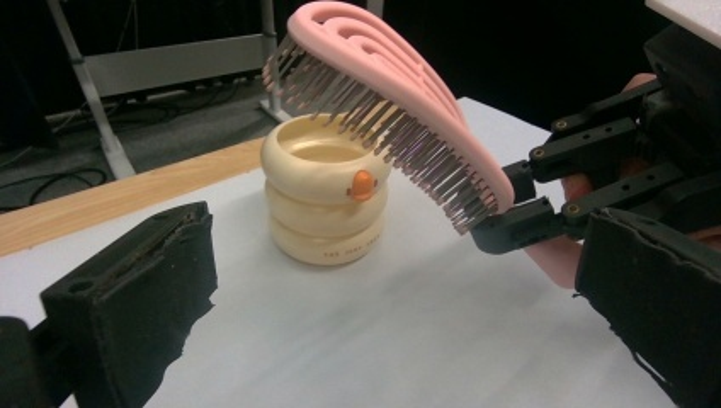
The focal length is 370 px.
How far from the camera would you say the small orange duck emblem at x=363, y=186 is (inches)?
10.3
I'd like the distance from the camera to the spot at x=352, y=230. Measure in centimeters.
29.1
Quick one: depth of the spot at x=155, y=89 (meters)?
1.878
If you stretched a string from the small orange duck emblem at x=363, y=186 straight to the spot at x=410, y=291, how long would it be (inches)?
3.9
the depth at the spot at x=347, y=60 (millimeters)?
105
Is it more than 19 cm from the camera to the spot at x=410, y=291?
yes
